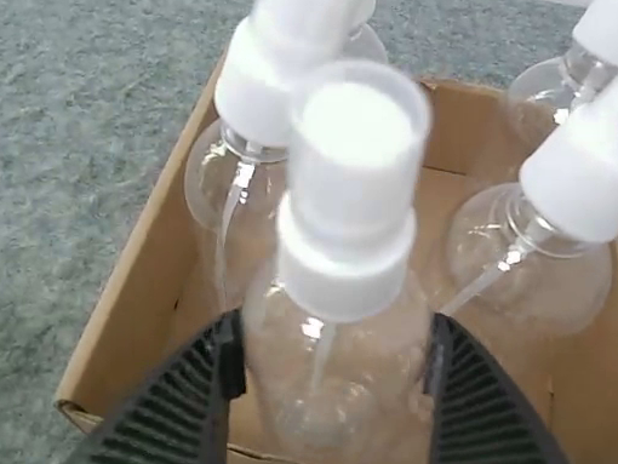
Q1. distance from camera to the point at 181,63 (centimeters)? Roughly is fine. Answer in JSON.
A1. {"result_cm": 29}

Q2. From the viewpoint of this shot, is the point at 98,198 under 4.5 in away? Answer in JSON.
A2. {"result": false}

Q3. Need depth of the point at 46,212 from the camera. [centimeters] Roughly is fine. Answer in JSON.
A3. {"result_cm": 23}

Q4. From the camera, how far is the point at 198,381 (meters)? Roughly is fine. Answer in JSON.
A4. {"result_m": 0.11}

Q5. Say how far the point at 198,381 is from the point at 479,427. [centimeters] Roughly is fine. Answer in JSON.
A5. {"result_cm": 5}

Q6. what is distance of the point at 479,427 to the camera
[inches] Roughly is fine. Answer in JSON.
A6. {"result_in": 4}

